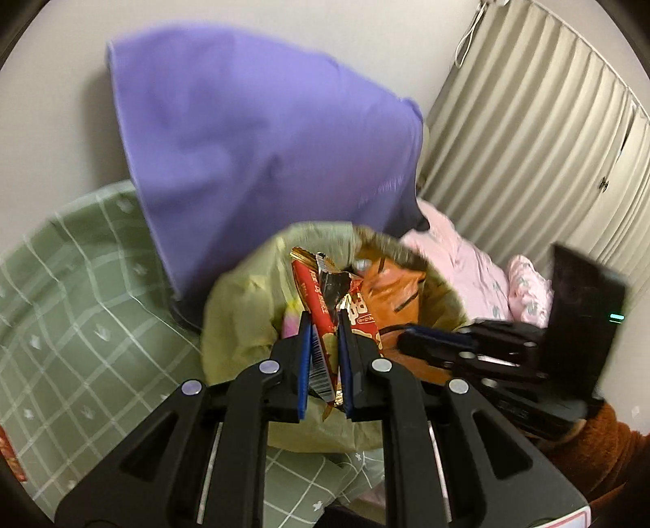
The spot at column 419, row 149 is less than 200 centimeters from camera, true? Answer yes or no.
Yes
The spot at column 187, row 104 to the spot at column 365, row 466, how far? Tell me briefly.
Roughly 49.0 centimeters in a straight line.
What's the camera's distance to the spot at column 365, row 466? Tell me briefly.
Depth: 26.3 centimeters.
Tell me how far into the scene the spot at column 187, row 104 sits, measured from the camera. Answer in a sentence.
It's about 17.7 centimeters away.
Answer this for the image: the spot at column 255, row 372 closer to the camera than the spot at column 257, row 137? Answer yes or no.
Yes
